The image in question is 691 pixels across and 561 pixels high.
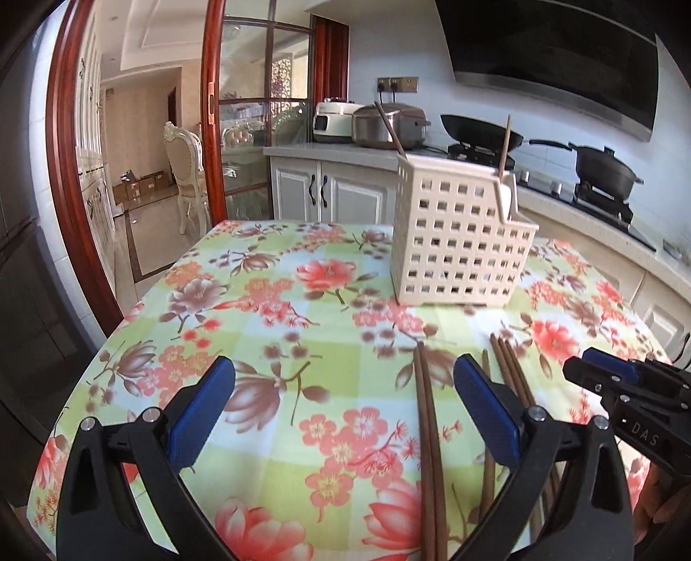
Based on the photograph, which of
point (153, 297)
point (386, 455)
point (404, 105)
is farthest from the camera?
point (404, 105)

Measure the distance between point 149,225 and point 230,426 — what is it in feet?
11.29

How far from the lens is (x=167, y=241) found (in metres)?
2.15

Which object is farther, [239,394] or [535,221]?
[535,221]

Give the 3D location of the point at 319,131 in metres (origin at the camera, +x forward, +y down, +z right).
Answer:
(1.196, -0.774, -0.128)

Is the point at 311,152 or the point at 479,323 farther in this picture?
the point at 311,152

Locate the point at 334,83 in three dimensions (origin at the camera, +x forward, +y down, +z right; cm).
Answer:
(129.3, -122.7, -5.9)

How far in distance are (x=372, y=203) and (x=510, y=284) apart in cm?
67.3

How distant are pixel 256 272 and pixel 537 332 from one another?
355 millimetres

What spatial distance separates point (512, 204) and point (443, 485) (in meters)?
0.29

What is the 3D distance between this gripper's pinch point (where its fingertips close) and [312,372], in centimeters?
9.0

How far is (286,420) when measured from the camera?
0.556 ft

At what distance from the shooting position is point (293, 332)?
24.7cm

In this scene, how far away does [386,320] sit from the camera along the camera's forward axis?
26.4cm

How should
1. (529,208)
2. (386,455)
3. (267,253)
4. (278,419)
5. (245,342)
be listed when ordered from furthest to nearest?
(529,208) → (267,253) → (245,342) → (278,419) → (386,455)

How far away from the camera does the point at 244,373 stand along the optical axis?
0.20 meters

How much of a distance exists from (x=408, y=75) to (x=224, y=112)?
3.129 ft

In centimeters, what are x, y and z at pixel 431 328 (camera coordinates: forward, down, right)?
(25.5, 4.4, 8.7)

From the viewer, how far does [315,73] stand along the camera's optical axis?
47.87 inches

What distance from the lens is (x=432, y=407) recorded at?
0.586ft

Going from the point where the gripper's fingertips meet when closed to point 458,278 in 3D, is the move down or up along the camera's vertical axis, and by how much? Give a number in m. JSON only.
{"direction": "up", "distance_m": 0.041}

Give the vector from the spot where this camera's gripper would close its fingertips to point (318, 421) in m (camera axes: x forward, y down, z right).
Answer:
(0.040, 0.063, -0.018)

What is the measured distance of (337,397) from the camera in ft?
0.62

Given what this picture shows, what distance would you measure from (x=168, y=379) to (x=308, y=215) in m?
1.02

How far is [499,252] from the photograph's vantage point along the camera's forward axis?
0.783 feet

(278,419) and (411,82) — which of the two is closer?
(278,419)

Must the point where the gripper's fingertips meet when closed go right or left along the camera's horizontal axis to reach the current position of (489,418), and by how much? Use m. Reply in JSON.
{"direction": "right", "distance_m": 0.050}
